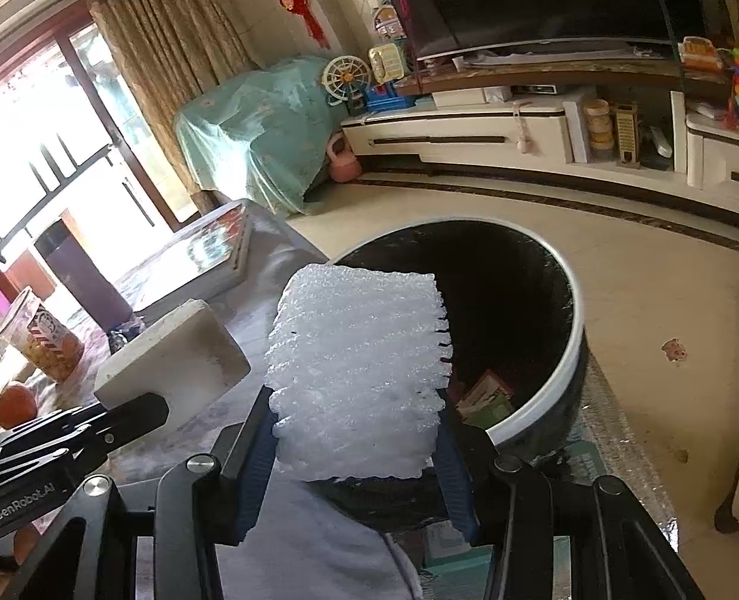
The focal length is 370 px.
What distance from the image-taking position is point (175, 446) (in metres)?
0.23

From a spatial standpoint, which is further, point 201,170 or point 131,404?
point 201,170

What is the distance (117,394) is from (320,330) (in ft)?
0.37

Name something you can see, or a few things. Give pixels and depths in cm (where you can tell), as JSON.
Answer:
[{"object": "white foam net", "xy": [358, 367]}, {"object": "black trash bin", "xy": [572, 332], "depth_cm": 16.0}]

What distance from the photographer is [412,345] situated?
11.1 cm

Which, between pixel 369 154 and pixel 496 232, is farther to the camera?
pixel 369 154

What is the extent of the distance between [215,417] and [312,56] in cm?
196.1

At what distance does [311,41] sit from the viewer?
5.406 ft

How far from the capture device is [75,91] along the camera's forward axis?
5.943ft

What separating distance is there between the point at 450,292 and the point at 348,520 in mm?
185

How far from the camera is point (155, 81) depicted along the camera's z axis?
1.68m

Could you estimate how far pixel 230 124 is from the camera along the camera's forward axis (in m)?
1.59

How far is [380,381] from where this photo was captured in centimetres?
10.3

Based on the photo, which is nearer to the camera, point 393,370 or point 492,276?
point 393,370

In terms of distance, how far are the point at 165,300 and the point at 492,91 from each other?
1160 millimetres

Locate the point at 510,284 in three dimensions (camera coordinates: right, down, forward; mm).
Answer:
(101, -11, 250)

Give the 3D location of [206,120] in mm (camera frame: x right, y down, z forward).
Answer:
(-864, -969, 1662)

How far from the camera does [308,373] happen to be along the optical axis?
0.337ft
